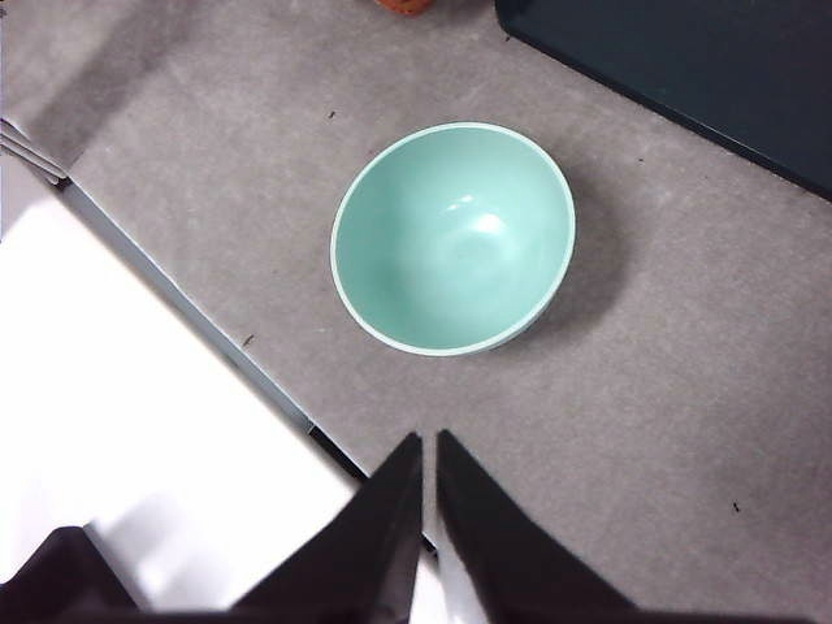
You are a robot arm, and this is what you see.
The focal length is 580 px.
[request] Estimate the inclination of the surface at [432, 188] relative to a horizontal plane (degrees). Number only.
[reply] 58
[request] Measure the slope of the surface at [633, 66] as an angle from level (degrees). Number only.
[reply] 1
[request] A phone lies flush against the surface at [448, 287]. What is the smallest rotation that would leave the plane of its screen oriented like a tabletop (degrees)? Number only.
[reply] 7
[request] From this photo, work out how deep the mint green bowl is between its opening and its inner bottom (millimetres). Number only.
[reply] 47
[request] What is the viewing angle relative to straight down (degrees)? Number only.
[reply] 24
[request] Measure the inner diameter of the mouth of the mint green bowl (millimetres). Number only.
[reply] 114
